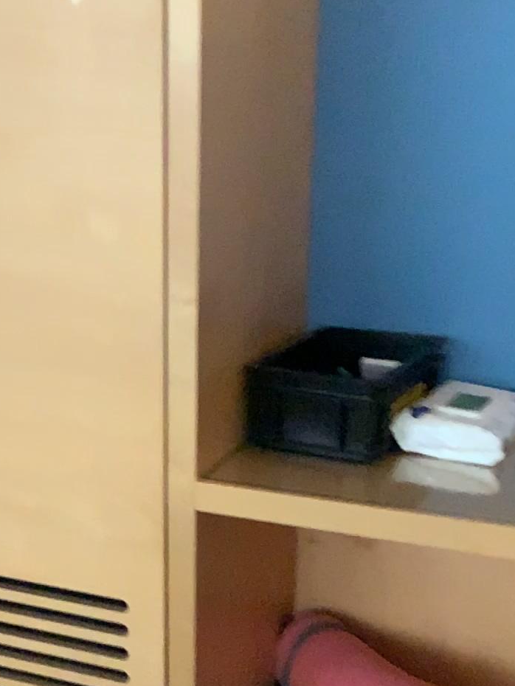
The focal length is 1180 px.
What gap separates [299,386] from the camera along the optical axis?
1627 mm

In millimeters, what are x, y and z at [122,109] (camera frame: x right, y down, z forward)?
(-161, -274, 1417)

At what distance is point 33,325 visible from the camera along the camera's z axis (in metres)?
1.53

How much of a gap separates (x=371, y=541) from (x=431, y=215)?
522 mm

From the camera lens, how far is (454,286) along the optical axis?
1.79 metres

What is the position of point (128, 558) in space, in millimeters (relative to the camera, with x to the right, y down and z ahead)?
(-174, 288, 1559)

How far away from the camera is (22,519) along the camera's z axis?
1601 mm

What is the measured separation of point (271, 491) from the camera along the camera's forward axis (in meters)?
1.50

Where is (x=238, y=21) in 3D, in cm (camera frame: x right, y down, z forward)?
(-3, -39, 148)

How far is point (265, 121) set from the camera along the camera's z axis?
64.8 inches

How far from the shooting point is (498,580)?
184 centimetres

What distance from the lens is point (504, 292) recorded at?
1.76 m

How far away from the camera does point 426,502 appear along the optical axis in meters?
1.48
